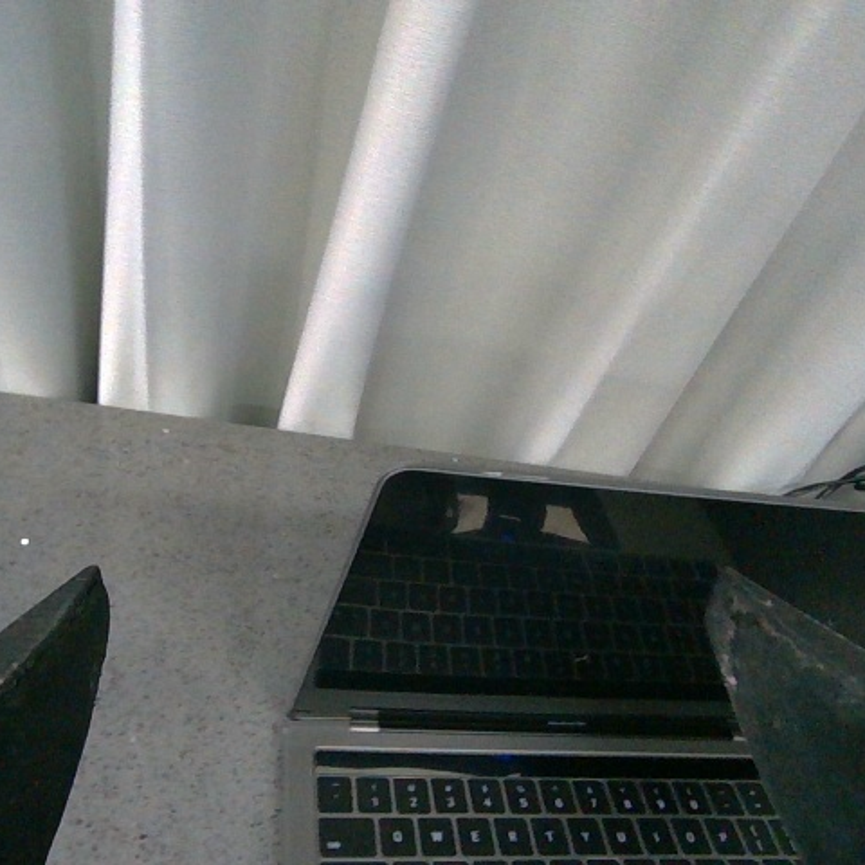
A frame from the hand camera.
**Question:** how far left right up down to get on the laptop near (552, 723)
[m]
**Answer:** Right: 0.109 m / down: 0.256 m.

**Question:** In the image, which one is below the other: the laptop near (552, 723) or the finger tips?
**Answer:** The laptop near (552, 723).

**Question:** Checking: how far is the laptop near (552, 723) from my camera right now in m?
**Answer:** 0.388 m.

